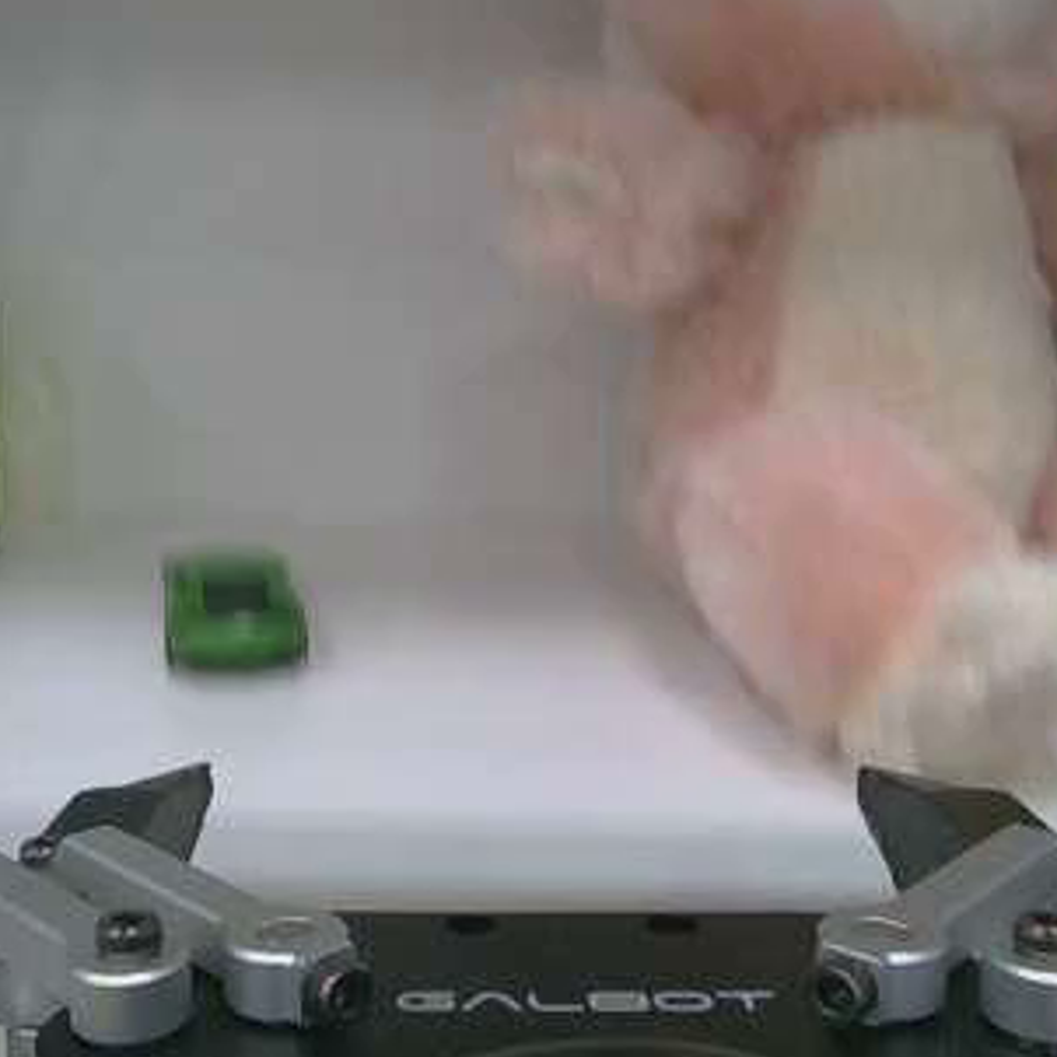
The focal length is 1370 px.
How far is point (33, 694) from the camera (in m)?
0.363
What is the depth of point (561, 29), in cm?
48.9
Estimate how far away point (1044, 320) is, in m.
0.393
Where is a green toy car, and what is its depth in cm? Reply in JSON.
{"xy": [232, 607], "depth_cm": 38.0}
